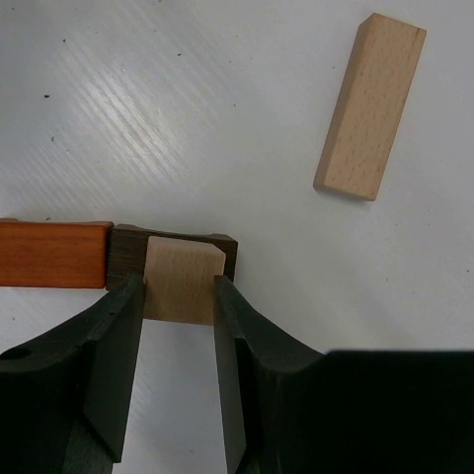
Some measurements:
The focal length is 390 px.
Q1. left or right for the pale long block @ 388,44
1) right 2) left
A1. 1

Q2. So is the dark brown block @ 129,239 left of the fingers, or right of them?
1) right 2) left
A2. 2

Q3. Looking down the gripper's axis, how far ahead of the tips is the dark brown block @ 129,239?
1) 15mm 2) 7mm 3) 31mm
A3. 3

